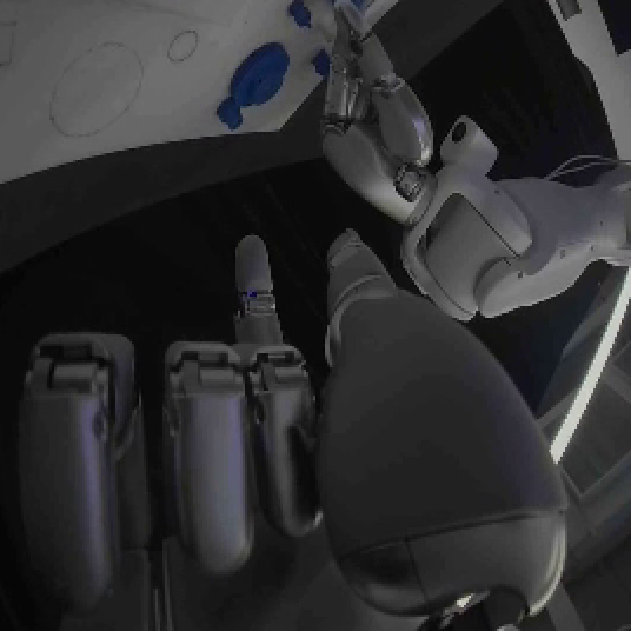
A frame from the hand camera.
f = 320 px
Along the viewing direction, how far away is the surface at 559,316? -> 1.29m.
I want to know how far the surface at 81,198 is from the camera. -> 0.23m.
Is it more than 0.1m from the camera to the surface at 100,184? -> Yes.
